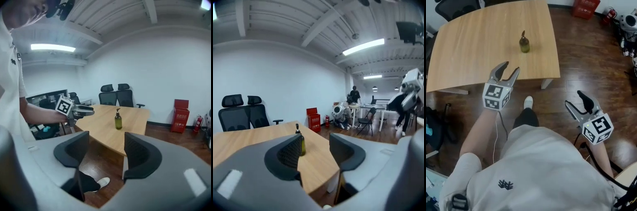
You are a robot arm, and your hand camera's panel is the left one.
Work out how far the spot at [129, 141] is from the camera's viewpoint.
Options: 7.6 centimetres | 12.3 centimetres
7.6 centimetres
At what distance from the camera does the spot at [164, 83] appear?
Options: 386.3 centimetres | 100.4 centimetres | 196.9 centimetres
100.4 centimetres
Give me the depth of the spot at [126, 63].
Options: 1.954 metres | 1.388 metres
1.388 metres
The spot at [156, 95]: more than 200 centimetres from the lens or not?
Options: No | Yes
No
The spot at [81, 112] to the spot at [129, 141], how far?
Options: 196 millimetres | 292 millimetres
292 millimetres
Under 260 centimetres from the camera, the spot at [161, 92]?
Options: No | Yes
Yes
